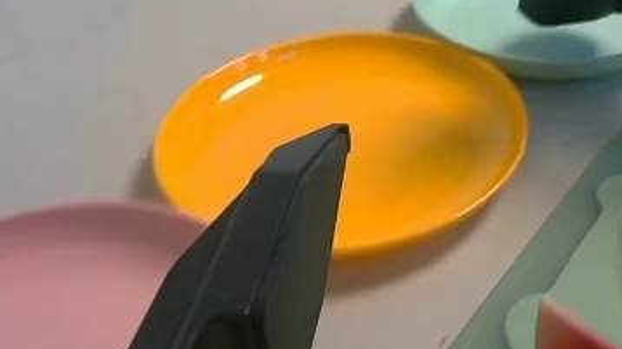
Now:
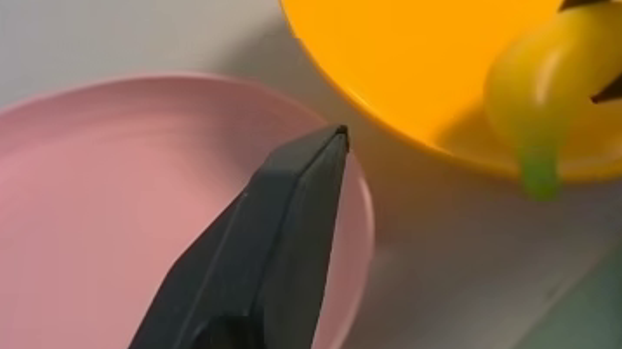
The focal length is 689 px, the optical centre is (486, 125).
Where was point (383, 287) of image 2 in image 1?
out of view
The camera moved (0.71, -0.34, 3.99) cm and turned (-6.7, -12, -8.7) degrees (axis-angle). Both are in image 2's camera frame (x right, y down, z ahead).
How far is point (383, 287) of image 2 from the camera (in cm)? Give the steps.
In image 1: out of view, so can't triangulate
Estimated depth ≈ 22.7 cm
